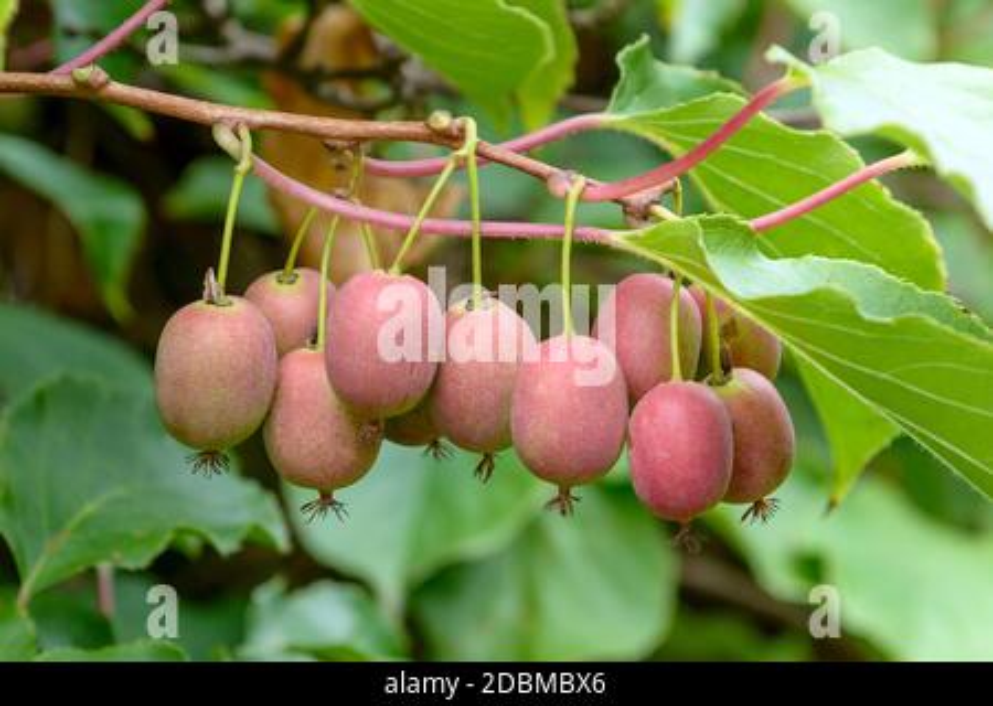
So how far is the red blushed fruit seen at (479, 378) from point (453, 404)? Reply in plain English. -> The estimated distance from point (453, 404) to the red blushed fruit seen at (479, 378) is 0.2 inches.
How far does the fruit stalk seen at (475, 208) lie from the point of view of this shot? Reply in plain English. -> The scene depth at the fruit stalk seen at (475, 208) is 14.6 inches.
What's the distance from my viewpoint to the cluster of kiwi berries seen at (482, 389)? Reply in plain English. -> From the viewpoint of this photo, the cluster of kiwi berries seen at (482, 389) is 14.8 inches away.
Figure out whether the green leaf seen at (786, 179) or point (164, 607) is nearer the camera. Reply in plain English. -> Of point (164, 607) and the green leaf seen at (786, 179), the camera is closer to the green leaf seen at (786, 179).
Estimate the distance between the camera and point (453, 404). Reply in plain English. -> Along the camera's viewing axis, point (453, 404) is 14.8 inches out.
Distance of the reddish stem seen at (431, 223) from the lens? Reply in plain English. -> Seen from the camera, the reddish stem seen at (431, 223) lies at a depth of 15.0 inches.
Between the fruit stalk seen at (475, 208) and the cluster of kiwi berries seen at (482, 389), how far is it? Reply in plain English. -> The 3D distance between the cluster of kiwi berries seen at (482, 389) and the fruit stalk seen at (475, 208) comes to 1.1 inches.
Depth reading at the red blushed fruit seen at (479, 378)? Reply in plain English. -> From the viewpoint of this photo, the red blushed fruit seen at (479, 378) is 14.8 inches away.
